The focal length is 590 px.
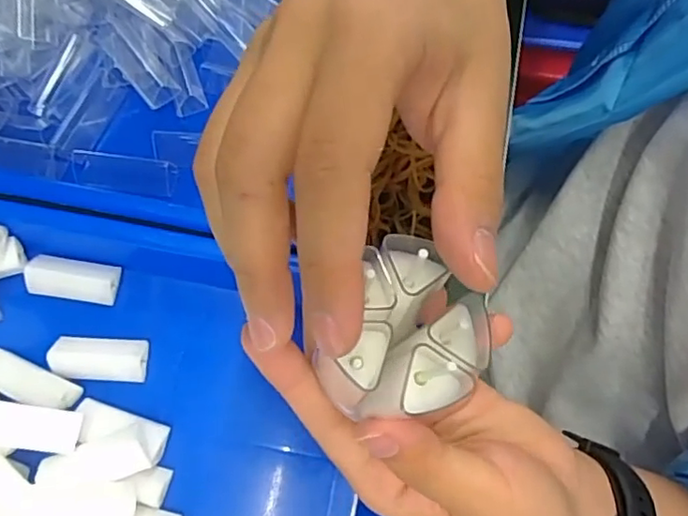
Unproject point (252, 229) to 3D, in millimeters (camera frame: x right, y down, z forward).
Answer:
(-22, -7, 145)

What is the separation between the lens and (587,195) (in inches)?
13.67

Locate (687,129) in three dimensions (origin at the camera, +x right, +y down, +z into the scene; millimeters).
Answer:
(149, -56, 257)

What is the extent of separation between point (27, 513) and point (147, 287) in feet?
0.39

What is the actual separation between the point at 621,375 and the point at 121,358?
10.91 inches

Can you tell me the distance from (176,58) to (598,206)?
260mm

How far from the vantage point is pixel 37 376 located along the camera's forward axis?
0.29m

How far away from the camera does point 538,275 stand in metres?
0.38

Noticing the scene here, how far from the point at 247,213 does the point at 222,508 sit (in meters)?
0.20

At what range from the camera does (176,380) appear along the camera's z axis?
1.001 ft

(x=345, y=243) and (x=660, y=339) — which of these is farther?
(x=660, y=339)

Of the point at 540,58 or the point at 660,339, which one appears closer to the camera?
the point at 660,339

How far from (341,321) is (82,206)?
221 mm

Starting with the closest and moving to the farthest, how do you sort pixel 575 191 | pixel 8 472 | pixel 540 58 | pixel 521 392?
pixel 8 472 < pixel 575 191 < pixel 521 392 < pixel 540 58

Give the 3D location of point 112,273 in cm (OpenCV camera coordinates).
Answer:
(-12.4, 0.8, 31.7)

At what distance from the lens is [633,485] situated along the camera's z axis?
0.25 meters

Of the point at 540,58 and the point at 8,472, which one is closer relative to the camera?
the point at 8,472

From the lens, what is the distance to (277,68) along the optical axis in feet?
0.48

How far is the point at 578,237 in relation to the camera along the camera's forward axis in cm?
35.9

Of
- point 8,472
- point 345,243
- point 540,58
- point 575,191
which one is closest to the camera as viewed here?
point 345,243

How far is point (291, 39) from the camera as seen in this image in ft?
0.48

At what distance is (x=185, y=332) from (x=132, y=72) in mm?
156

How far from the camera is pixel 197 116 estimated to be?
0.35 metres
